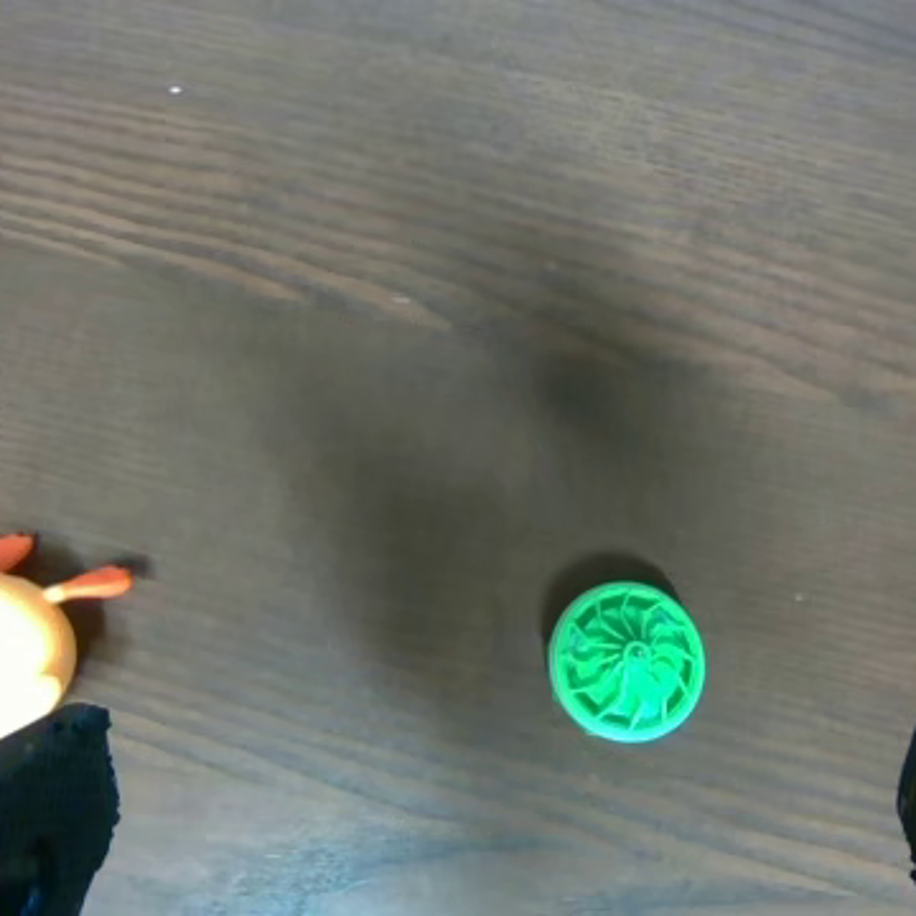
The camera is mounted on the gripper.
From the camera's perspective, if the gripper moves sideways to knock the green ball near 624,650 aside, is the gripper side farthest from the green ball near 624,650 its right or left?
Left.
If you push the green ball near 624,650 sideways from its left side, as seen from the camera, does it move away from the gripper or toward the gripper?
Away from the gripper.
